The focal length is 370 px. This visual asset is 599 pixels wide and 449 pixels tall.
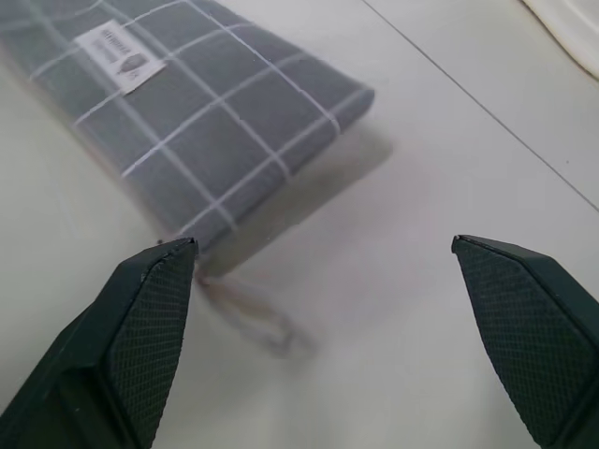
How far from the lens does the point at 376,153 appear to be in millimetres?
204

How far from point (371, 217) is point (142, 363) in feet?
0.448

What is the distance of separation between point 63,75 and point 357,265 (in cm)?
17.0

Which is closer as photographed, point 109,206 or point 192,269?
point 192,269

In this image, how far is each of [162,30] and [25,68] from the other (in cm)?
7.2

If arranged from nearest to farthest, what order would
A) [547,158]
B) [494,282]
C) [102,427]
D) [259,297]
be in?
[102,427] → [494,282] → [259,297] → [547,158]

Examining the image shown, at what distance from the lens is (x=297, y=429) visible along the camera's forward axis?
0.135 meters

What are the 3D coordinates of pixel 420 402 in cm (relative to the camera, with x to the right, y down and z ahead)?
(4.8, 6.8, 14.1)

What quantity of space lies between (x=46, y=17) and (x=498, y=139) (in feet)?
0.869

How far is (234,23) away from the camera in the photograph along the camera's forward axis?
0.198 meters

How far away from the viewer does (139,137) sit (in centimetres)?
16.2

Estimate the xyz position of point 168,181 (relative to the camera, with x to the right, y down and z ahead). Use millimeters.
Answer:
(-53, -18, 154)

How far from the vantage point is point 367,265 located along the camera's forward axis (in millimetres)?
170

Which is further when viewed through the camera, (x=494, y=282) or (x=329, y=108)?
(x=329, y=108)

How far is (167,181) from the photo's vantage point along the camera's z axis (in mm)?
154

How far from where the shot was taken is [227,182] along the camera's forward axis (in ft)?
0.503

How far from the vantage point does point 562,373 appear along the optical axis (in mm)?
62
